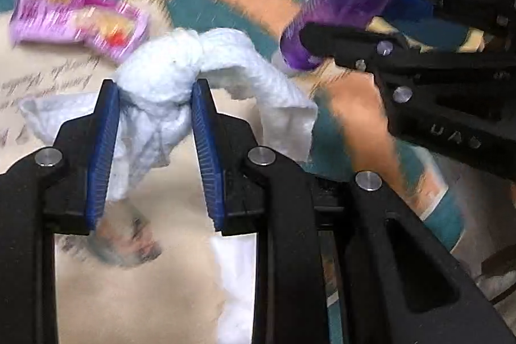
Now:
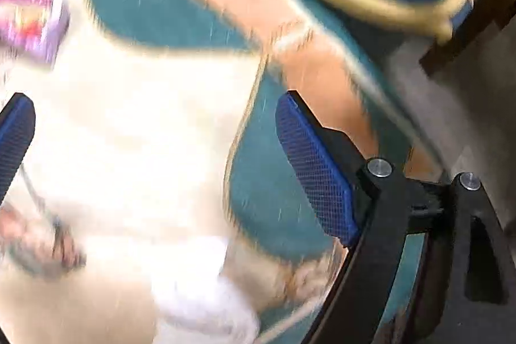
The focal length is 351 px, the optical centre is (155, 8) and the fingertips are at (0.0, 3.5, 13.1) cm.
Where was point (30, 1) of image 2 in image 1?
[115, 12]
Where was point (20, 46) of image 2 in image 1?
[105, 53]
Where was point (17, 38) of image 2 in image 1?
[103, 46]
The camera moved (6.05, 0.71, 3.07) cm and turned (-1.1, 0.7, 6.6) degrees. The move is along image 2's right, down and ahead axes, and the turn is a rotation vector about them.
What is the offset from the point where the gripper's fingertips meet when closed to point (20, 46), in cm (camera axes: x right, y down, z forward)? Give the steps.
In image 1: (105, 53)
Lens distortion: too large to triangulate
Depth by eye ~ 24.2 cm
Right of the camera ~ -9.9 cm
Down from the camera ~ 2.8 cm
Offset = (right, down, depth) - fingertips = (-9.9, 2.8, 24.2) - (0.0, 3.5, 13.1) = (-9.9, -0.7, 11.1) cm
Between the fingers? no
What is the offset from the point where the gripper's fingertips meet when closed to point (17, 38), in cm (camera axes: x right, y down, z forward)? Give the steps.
In image 1: (103, 46)
Lens distortion: too large to triangulate
Depth by eye ~ 24.1 cm
Right of the camera ~ -10.1 cm
Down from the camera ~ 2.3 cm
Offset = (right, down, depth) - fingertips = (-10.1, 2.3, 24.1) - (0.0, 3.5, 13.1) = (-10.1, -1.2, 11.0) cm
Between the fingers? no
